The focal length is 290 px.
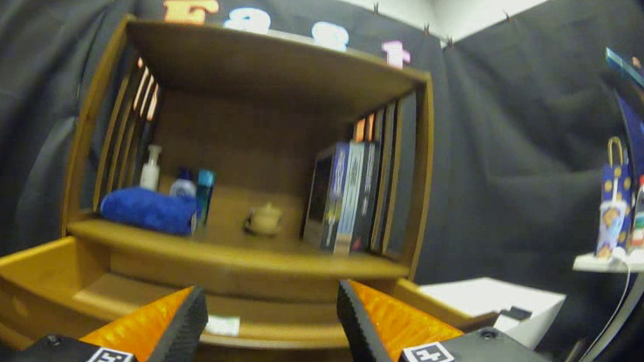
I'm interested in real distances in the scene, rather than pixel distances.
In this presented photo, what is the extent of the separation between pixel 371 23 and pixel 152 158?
1.685 m

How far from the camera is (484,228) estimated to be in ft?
4.287

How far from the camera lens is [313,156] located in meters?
0.842

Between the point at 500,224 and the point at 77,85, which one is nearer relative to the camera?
the point at 77,85

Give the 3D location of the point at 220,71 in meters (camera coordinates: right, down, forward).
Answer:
(-0.226, -0.292, 0.588)

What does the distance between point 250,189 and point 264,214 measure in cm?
12.4

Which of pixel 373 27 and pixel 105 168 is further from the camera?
pixel 373 27

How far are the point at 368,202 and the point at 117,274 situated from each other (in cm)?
55.3

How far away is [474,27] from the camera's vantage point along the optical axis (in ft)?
5.450

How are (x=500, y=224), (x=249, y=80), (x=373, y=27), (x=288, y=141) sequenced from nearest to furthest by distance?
(x=249, y=80) → (x=288, y=141) → (x=500, y=224) → (x=373, y=27)

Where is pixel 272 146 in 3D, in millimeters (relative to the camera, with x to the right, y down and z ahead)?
(-141, -112, 806)

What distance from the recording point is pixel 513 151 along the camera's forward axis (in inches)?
49.80

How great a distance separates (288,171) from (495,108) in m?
1.369

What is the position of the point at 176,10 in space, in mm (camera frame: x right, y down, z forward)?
(-774, -1115, 1184)

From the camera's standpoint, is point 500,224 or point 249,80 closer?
point 249,80

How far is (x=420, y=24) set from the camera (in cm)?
187.6

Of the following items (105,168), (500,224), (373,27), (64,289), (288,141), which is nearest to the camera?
(64,289)

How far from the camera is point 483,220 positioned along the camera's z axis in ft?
4.378

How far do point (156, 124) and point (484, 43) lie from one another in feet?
6.564

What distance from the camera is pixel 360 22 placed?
5.172ft

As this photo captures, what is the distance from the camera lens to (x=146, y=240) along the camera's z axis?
0.384 metres

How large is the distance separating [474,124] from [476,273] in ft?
3.113

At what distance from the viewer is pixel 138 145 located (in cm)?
60.7
